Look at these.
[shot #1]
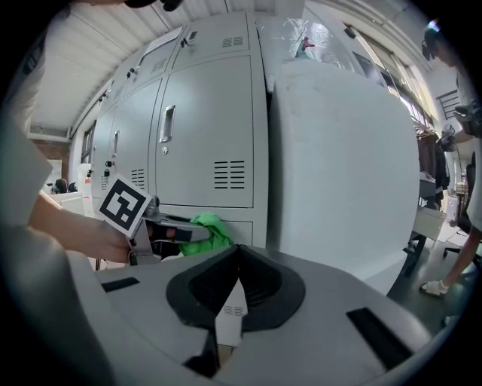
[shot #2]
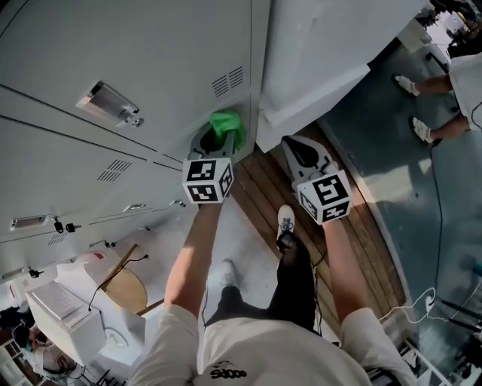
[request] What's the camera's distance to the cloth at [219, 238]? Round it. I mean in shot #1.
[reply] approximately 21 cm
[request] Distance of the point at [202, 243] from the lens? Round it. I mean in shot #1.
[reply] approximately 19 cm
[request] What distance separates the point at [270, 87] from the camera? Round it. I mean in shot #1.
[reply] approximately 28 cm
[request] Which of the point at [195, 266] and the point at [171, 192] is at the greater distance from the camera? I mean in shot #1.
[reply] the point at [171, 192]
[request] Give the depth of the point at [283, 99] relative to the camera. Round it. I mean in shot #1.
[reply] approximately 19 cm
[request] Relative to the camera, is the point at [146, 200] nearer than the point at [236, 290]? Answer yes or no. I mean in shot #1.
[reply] yes
